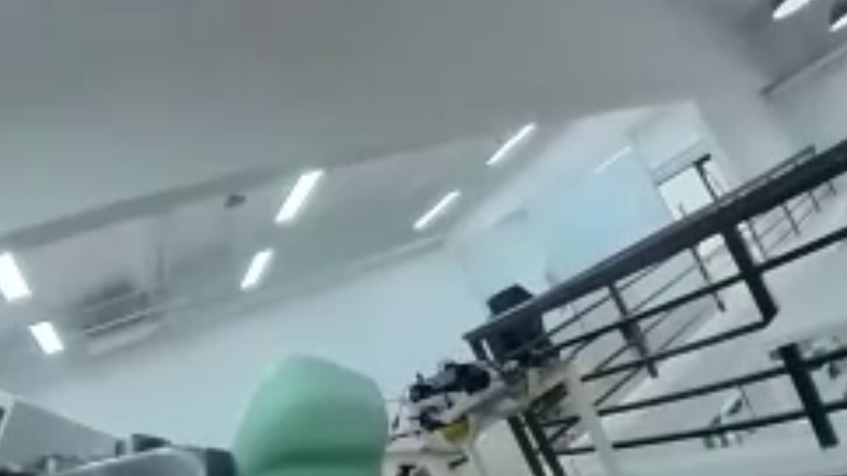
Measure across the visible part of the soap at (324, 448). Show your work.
Real span ≈ 4.4 cm
Edges: (232, 448), (383, 448)
Span in the image = 383 - 232 = 151 px
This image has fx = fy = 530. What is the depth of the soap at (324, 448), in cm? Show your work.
Depth = focal length × real span / span in the image = 530 × 4.4 / 151 = 15.4 cm
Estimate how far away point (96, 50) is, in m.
2.383
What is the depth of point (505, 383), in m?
2.105
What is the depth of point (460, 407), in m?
2.152
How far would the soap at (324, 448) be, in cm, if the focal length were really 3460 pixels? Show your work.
Depth = focal length × real span / span in the image = 3460 × 4.4 / 151 = 100.8 cm
